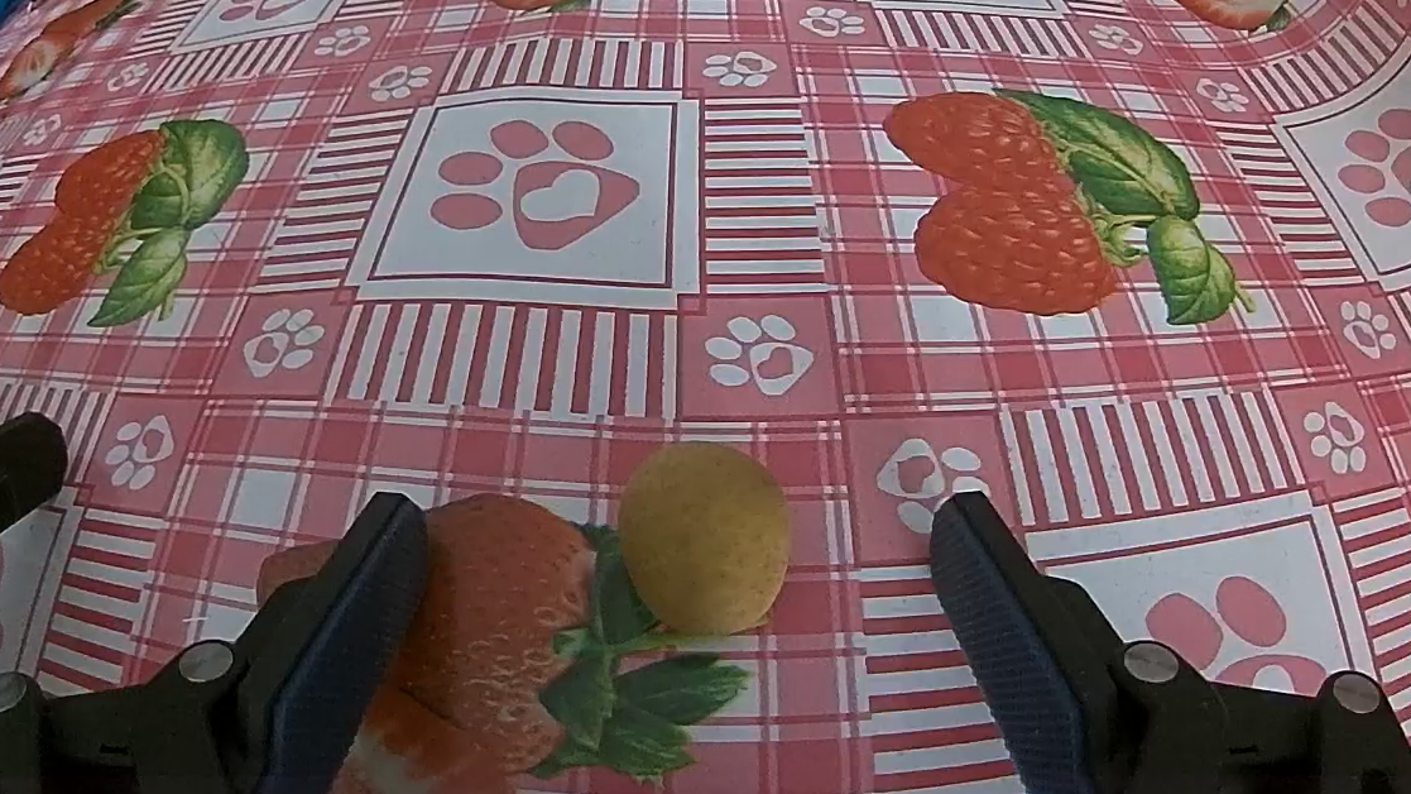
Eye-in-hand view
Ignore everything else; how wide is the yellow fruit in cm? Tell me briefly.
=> Best guess: 2.5 centimetres.
